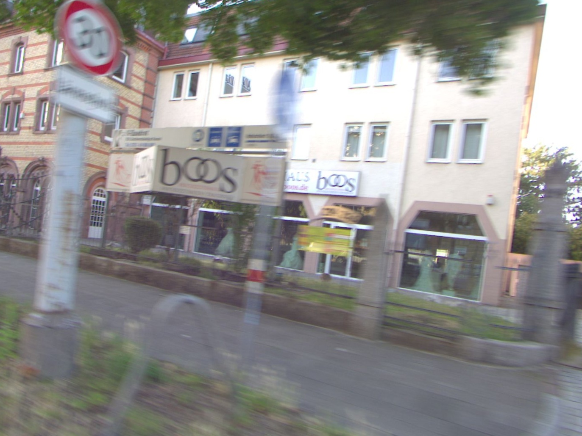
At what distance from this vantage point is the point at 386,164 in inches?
692

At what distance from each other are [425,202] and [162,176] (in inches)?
433

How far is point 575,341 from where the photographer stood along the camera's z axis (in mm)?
6127

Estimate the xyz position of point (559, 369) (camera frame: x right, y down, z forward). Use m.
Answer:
(3.49, 1.92, 5.71)

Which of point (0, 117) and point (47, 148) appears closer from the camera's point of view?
point (47, 148)

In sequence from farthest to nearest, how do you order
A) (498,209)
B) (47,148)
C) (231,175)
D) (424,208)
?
1. (47,148)
2. (424,208)
3. (498,209)
4. (231,175)

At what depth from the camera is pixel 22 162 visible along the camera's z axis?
2097 cm

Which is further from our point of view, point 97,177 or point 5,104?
point 5,104

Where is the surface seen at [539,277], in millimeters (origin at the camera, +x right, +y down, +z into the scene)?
(3537, 830, 6304)

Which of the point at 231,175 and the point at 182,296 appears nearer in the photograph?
the point at 182,296

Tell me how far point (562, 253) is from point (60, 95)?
6.54 metres

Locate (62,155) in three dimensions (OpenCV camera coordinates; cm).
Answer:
(-1094, -288, 1931)

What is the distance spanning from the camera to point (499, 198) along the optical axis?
15657 millimetres

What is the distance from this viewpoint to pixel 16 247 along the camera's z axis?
413 inches

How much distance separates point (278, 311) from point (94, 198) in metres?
17.4

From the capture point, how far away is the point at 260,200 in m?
9.06

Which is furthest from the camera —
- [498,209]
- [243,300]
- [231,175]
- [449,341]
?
[498,209]

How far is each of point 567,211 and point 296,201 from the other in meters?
13.4

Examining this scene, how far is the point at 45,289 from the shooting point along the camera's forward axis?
673cm

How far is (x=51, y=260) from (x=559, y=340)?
407 inches

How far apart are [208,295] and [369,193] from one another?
11414 millimetres

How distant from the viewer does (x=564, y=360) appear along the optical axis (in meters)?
6.04

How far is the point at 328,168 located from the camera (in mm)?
18648
